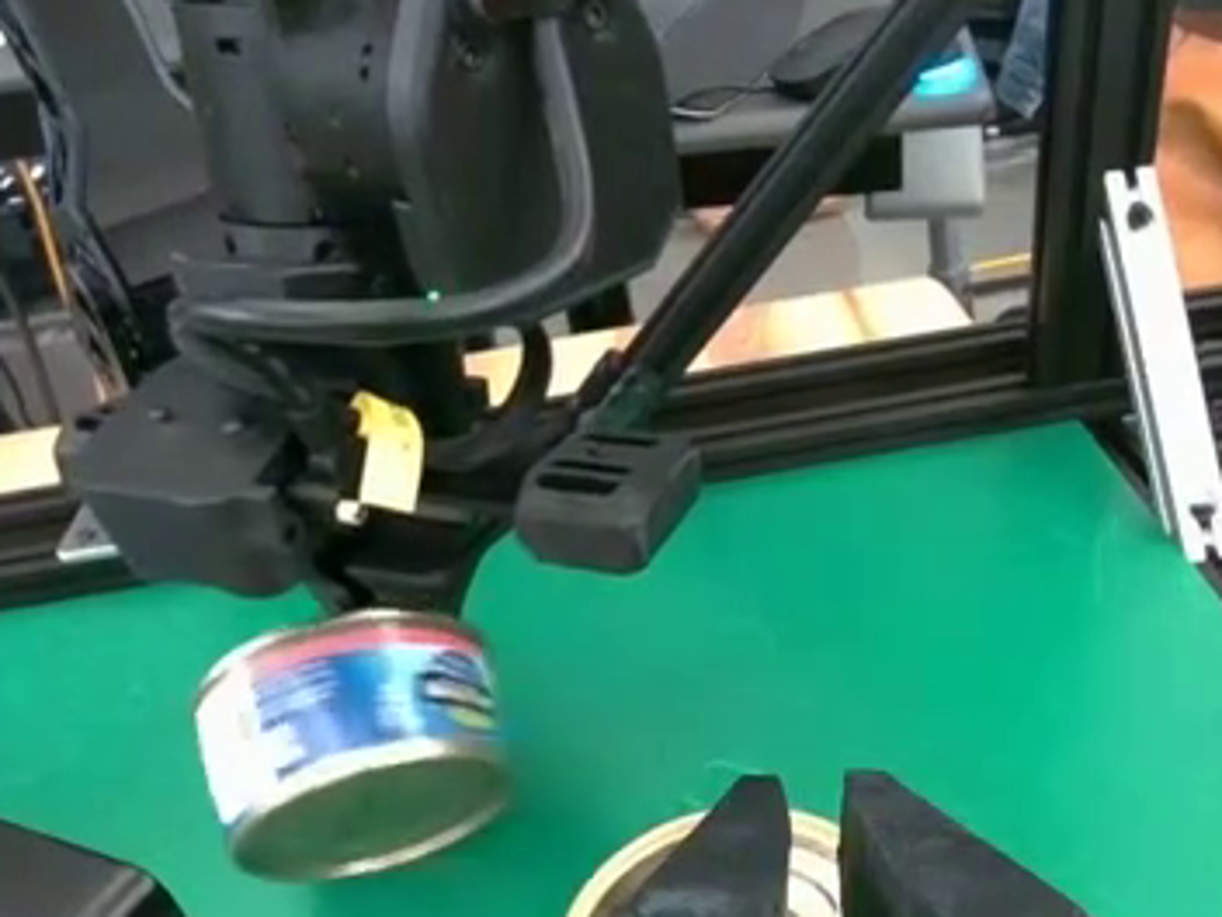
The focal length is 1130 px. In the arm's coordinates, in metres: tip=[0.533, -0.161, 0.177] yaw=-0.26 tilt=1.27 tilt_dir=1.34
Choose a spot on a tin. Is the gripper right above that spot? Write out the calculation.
Tin: at (348, 741)
Going straight down, the gripper lands: below the image
Offset right in the image ≈ -0.115 m
Offset up in the image ≈ 0.132 m
Image right, in the arm's axes = (cos(yaw), sin(yaw)) = (cos(-0.26), sin(-0.26)) = (0.966, -0.257)
Image up, in the arm's axes = (-sin(yaw), cos(yaw)) = (0.257, 0.966)
Move = offset right * image right + offset up * image up = -0.115 * (0.966, -0.257) + 0.132 * (0.257, 0.966) = (-0.077, 0.157) m
Target = tip + move = (0.533, -0.161) + (-0.077, 0.157) = (0.456, -0.004) m
Length of the move = sqrt((-0.077)^2 + 0.157^2) = 0.175 m
Lined up (within 0.02 m)? 0.175 >= 0.02, so no
